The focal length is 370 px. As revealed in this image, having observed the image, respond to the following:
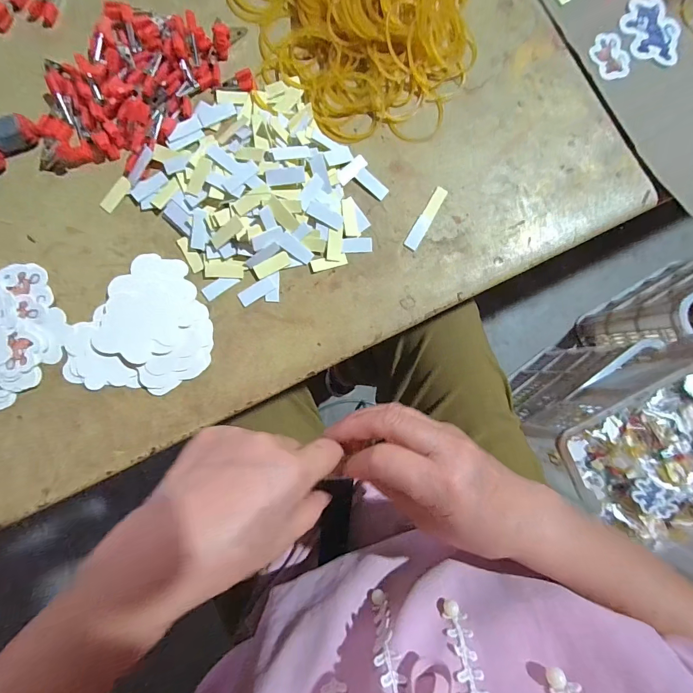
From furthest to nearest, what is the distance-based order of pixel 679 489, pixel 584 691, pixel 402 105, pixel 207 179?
pixel 679 489 → pixel 402 105 → pixel 207 179 → pixel 584 691

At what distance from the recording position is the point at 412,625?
23.1 cm

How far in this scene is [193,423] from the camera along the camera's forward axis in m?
0.274

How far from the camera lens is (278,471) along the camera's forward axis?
21.1cm

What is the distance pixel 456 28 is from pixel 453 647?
0.448 metres

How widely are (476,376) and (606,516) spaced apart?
55.0 cm

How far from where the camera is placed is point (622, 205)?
309mm

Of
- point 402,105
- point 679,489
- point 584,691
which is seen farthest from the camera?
point 679,489

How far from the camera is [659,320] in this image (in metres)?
0.840

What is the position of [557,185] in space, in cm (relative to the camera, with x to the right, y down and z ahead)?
(17.5, -13.4, 30.7)

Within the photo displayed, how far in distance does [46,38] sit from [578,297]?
1203 millimetres

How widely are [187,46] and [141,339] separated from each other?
22.0cm

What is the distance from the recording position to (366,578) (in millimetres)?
284

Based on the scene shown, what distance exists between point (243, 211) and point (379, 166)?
0.114 metres

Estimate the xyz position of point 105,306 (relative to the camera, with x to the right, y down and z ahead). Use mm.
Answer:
(-174, -29, 266)

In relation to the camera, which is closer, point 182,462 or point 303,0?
point 182,462

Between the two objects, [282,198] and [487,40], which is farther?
[487,40]

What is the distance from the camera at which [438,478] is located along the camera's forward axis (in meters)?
0.207

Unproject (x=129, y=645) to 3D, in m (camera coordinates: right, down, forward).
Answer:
(-0.101, 0.140, 0.172)

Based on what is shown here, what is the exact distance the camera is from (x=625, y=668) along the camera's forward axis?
0.198m

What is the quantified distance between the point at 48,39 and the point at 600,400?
84.4cm

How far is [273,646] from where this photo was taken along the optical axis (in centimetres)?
24.7
